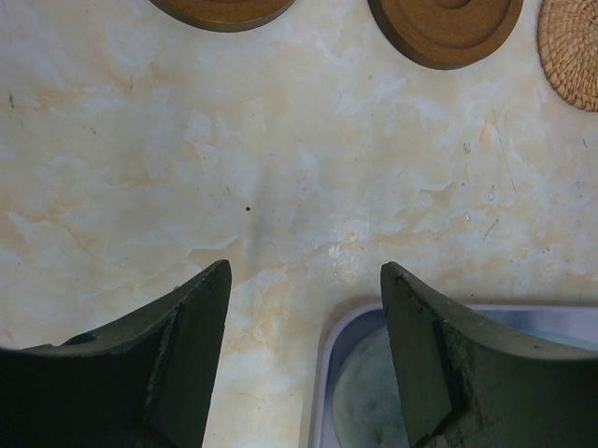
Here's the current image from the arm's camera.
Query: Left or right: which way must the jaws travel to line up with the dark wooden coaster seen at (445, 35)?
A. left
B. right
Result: B. right
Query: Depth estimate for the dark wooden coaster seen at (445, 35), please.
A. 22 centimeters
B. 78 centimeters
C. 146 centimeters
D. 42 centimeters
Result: A. 22 centimeters
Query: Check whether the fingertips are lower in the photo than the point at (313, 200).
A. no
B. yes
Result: B. yes
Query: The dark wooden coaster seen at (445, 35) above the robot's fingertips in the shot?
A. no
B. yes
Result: B. yes
